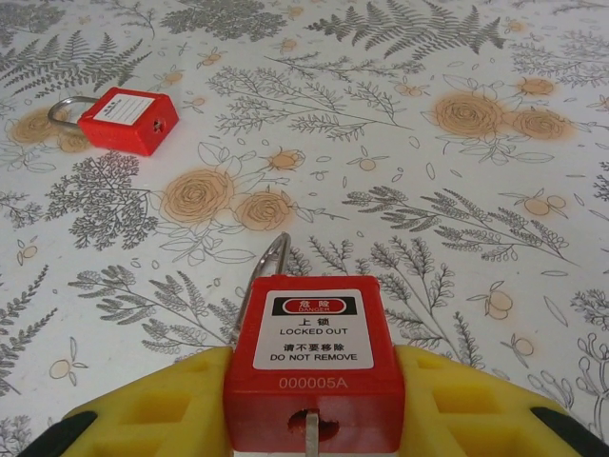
Of the spot at (46, 232) and the spot at (377, 16), the camera is closer to the spot at (46, 232).
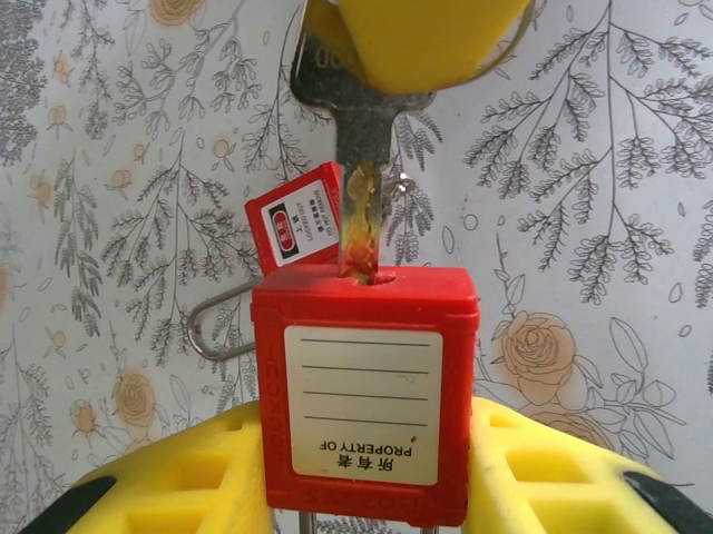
Of the spot at (583, 264) and the spot at (32, 117), the camera is closer to the spot at (583, 264).
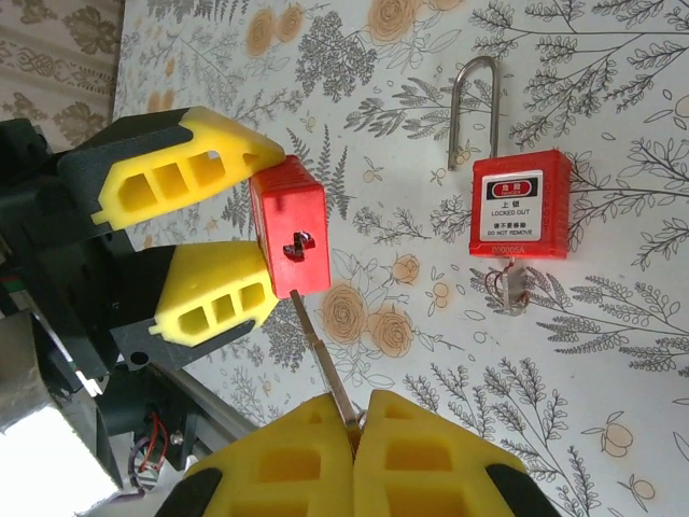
Of the spot at (318, 277) and the spot at (455, 194), the camera is closer to the spot at (318, 277).
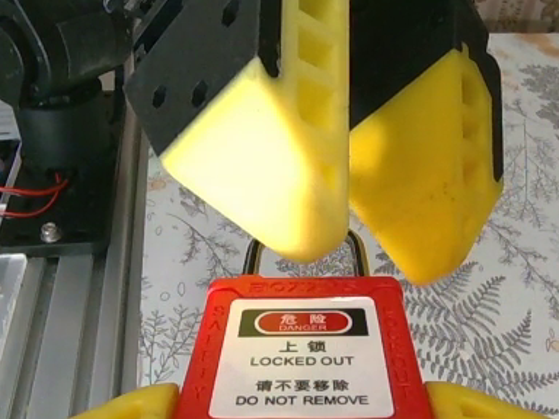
Of the spot at (83, 320) and the spot at (216, 348), the camera is closer to the spot at (216, 348).
